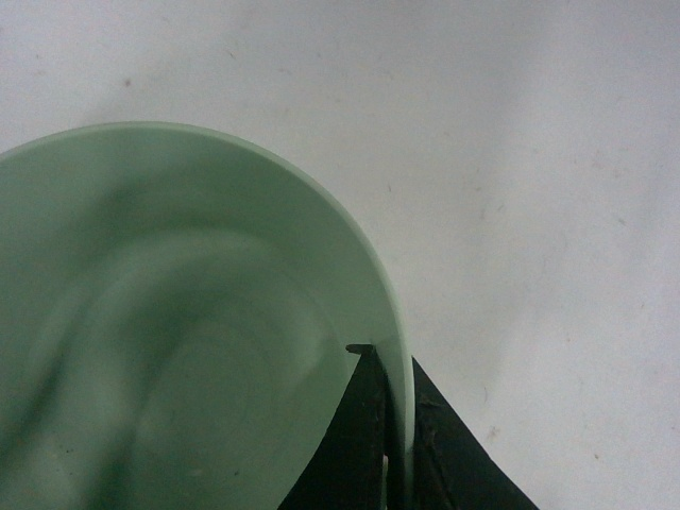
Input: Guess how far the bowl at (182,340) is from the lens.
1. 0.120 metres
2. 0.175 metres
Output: 1.
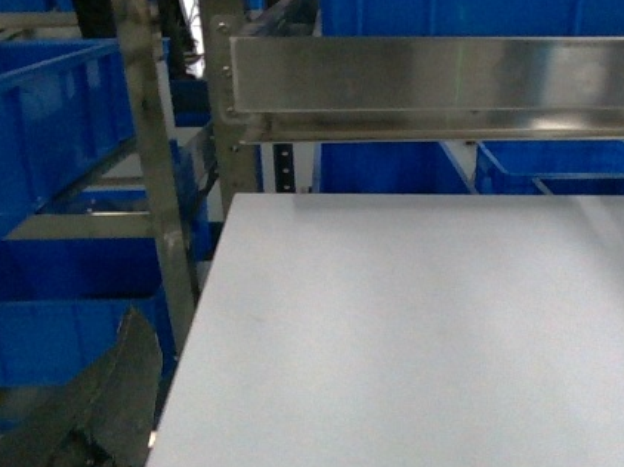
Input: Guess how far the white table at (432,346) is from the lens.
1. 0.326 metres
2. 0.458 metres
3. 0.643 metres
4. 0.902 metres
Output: 2.
